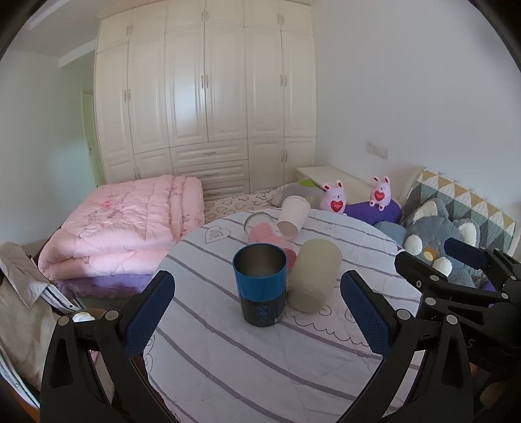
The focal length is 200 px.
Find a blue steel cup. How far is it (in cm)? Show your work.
Pixel: (261, 288)
Edges: (236, 285), (287, 285)
Size in the image = 287 - 236 = 51 px
Physical size ≈ 5.8 cm
Depth = focal length * physical size / size in the image = 200 * 5.8 / 51 = 22.7 cm
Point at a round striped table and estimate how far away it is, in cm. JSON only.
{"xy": [260, 351], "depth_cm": 21.0}
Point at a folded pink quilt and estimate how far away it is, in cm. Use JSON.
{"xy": [127, 225], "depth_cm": 78.4}
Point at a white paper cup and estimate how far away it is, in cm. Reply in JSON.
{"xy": [293, 215], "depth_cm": 42.8}
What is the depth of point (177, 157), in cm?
178.8
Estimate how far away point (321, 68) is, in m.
1.577
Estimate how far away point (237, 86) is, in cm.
162.5
